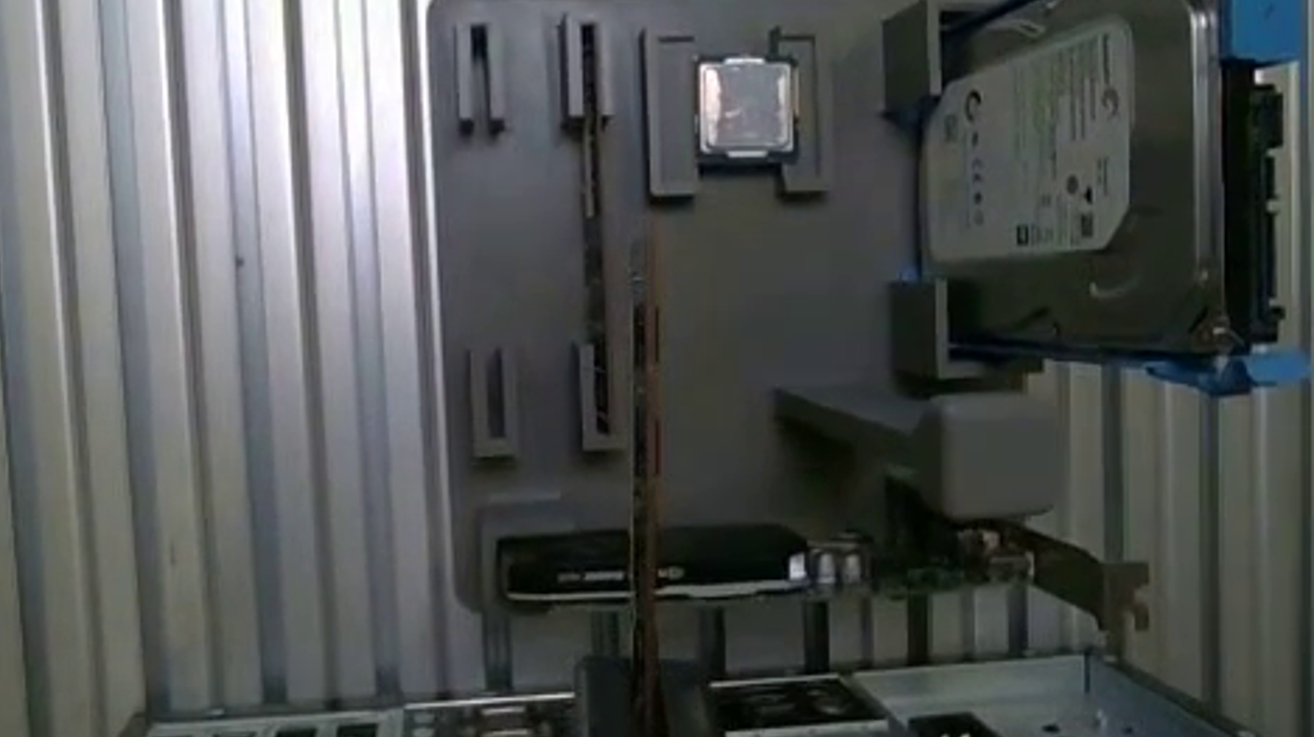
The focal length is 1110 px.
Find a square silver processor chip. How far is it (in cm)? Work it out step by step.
Position in the image: (743, 99)
Edges: (748, 57), (748, 161)
Apparent span = 161 - 57 = 104 px
Physical span ≈ 3.5 cm
Depth = focal length * physical span / apparent span = 1110 * 3.5 / 104 = 37.4 cm
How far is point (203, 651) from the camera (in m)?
0.383
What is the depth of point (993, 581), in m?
0.327
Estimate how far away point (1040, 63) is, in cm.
31.2
